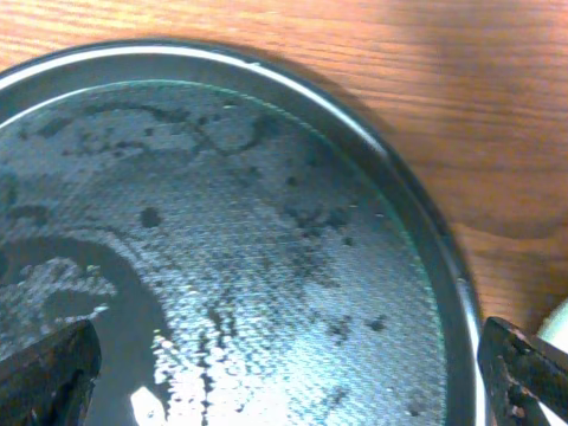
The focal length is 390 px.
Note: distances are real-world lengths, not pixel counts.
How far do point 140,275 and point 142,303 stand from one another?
16mm

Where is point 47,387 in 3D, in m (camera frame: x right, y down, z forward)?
(-0.047, 0.035, 0.076)

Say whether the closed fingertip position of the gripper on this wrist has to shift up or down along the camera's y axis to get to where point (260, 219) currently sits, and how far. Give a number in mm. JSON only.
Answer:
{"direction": "up", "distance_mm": 31}

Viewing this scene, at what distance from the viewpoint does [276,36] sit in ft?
0.762

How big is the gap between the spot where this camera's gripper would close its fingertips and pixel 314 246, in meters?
0.123

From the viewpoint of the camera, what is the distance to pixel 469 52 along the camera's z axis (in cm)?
22.7

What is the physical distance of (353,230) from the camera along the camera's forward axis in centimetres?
21.6

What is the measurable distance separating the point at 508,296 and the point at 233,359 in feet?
0.511

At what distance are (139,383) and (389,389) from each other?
13.7cm

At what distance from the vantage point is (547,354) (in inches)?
2.89

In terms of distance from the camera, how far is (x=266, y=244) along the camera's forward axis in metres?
0.217

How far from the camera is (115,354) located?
0.214 meters

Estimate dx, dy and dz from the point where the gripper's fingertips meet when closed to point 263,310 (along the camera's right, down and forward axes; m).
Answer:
(-0.011, 0.020, 0.119)

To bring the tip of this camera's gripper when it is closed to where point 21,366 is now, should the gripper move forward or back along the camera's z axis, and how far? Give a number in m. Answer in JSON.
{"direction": "back", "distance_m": 0.025}

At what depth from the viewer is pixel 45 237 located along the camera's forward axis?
0.223m

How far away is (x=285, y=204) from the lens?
0.219 meters

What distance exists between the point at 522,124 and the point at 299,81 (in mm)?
132

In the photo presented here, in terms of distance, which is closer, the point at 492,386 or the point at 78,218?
the point at 492,386

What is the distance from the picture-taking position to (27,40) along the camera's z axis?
0.781 feet

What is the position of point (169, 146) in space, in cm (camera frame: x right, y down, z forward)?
(-6.7, -3.9, 22.5)

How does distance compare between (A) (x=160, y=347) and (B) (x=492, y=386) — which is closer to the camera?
(B) (x=492, y=386)

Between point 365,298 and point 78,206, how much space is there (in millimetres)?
173

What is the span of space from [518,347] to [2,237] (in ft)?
0.848

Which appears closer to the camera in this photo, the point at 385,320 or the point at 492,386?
the point at 492,386

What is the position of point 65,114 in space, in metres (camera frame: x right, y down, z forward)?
(-0.132, -0.060, 0.229)
